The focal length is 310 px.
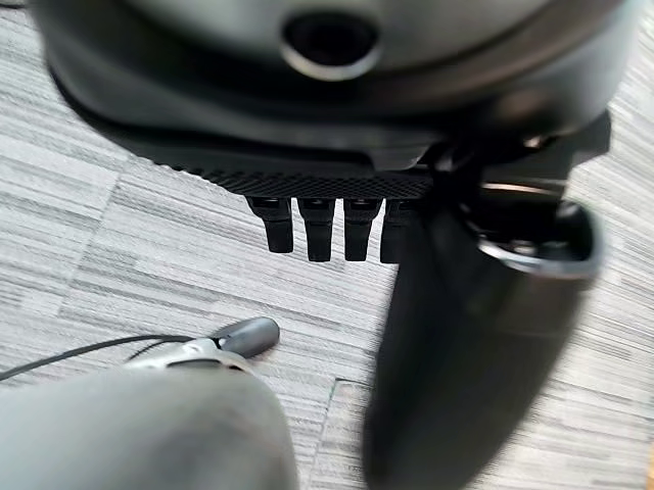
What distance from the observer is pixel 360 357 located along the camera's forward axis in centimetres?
67.6

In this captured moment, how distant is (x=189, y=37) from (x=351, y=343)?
66.7cm

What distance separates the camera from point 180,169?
0.238 ft

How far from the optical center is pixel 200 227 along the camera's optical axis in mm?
594

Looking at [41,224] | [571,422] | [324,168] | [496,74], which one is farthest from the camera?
[571,422]

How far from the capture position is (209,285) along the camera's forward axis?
0.594 meters

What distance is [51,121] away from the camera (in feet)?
1.776

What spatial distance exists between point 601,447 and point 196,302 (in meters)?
1.154

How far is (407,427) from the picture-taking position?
0.075 meters

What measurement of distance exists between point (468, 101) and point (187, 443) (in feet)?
0.615

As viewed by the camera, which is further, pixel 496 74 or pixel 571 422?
pixel 571 422

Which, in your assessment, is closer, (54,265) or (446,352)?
(446,352)

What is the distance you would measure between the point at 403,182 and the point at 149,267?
616 mm

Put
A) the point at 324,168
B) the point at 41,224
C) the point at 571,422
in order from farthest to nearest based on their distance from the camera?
the point at 571,422
the point at 41,224
the point at 324,168

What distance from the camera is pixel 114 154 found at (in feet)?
1.848

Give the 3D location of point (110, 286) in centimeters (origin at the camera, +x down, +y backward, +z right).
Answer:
(5.2, -54.9, -40.7)

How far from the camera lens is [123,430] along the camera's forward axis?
0.487ft

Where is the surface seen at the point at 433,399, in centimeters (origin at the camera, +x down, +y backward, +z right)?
(3.2, -6.9, 2.1)

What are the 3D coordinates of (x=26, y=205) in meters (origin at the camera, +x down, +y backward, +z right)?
(-0.087, -0.523, -0.536)

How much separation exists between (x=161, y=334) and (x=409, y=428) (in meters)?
0.604

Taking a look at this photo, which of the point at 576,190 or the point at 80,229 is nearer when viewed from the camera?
the point at 80,229

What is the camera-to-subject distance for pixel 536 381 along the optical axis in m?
0.064

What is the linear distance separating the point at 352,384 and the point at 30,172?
71.2 cm
